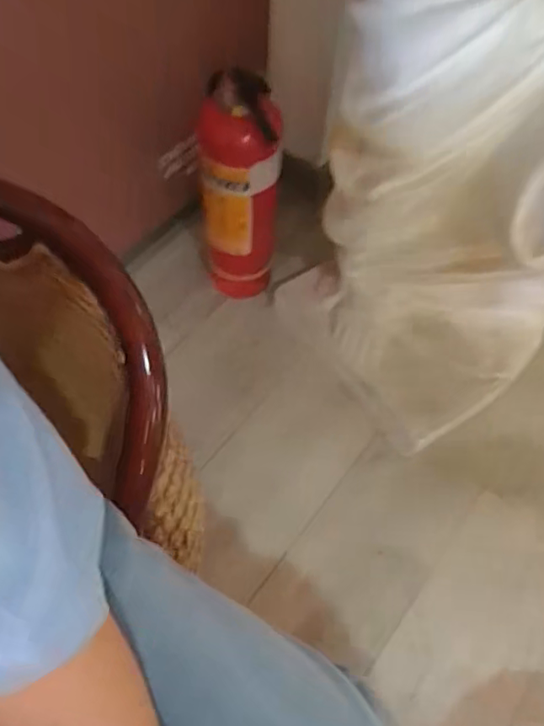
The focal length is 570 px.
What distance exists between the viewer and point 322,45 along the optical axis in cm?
65.1

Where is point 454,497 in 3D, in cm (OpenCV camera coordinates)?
(30.7, 22.6, 95.5)

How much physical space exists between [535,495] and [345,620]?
39.4cm

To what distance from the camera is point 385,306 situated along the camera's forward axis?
102.6 cm

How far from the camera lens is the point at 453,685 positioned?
32.78 inches

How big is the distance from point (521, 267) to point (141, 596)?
25.54 inches

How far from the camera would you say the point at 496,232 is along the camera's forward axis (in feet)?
2.60

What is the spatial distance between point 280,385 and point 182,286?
0.905ft

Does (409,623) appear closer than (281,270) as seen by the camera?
Yes

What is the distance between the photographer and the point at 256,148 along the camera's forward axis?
806 mm

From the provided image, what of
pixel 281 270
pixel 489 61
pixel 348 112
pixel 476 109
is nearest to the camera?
pixel 489 61

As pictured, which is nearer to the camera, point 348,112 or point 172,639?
point 172,639

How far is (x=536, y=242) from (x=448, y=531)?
481 mm

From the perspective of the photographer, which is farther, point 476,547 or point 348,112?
point 476,547

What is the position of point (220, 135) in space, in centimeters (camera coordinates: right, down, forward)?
(-7.7, -33.8, 84.1)

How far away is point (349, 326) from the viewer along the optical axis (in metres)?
0.99

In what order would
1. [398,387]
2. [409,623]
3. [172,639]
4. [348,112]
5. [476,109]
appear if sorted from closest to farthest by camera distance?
[172,639] < [476,109] < [348,112] < [409,623] < [398,387]

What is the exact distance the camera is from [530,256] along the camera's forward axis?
742 mm

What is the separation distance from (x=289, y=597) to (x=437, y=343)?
18.89 inches

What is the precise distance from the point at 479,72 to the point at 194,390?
2.395 ft

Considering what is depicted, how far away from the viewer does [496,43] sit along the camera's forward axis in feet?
1.66

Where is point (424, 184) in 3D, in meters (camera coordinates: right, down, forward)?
(0.181, -0.213, 0.676)

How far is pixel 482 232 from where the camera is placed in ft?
2.60
